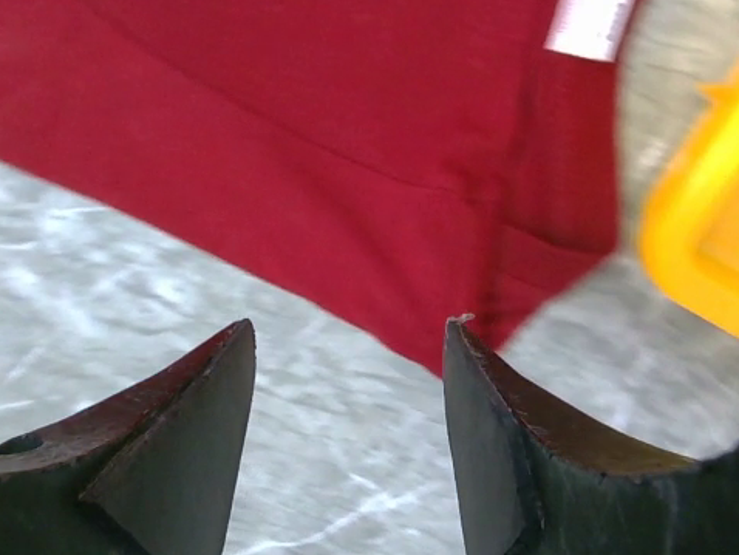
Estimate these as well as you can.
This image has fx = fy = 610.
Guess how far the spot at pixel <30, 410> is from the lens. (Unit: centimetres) Roughly 29.8cm
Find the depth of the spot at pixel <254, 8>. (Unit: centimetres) Roughly 22.6cm
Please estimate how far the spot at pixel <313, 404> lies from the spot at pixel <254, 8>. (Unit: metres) Roughly 0.168m
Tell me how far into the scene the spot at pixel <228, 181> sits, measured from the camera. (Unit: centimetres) Roughly 25.1cm
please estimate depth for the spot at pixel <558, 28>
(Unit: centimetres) Roughly 21.8cm
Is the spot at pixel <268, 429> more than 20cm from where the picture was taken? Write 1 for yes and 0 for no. 1
